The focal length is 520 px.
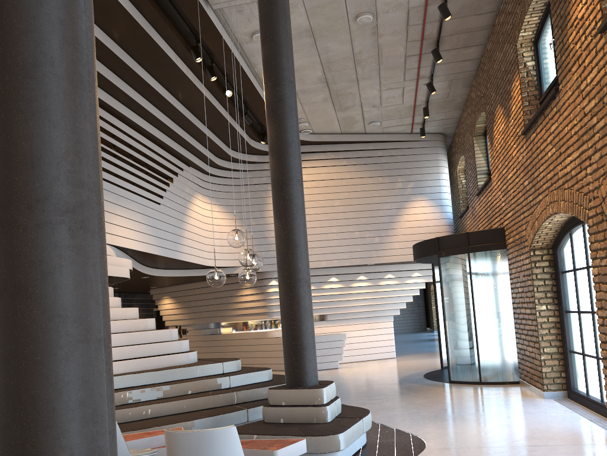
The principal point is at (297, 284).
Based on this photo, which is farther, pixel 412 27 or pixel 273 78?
pixel 412 27

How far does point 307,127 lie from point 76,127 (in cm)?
1202

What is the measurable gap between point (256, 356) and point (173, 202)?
17.9 ft

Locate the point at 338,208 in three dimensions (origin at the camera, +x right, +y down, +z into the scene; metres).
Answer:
(1.09, -2.03, 14.01)

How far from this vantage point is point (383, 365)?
13.8 metres

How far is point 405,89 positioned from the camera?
442 inches

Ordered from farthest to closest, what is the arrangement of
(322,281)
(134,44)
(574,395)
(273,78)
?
(322,281)
(134,44)
(574,395)
(273,78)

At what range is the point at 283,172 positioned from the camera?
5907 millimetres

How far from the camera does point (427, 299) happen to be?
30.8m

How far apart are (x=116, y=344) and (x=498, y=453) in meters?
4.89

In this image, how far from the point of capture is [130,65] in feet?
27.1

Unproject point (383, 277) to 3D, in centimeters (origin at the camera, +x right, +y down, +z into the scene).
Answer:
(247, -20, 1495)

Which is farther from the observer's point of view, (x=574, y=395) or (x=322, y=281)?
(x=322, y=281)

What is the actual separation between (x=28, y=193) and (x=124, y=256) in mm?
8390

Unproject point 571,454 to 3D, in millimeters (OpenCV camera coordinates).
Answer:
(2581, 1599, 4929)

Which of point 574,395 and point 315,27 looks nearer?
point 574,395

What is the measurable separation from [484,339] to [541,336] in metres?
1.68

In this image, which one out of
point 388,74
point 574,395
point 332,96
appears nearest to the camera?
point 574,395

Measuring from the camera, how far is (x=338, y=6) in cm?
800

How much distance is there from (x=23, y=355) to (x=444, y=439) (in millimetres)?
5188

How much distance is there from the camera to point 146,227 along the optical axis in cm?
992

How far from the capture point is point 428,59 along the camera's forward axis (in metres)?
9.92

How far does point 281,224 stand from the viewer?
19.4ft
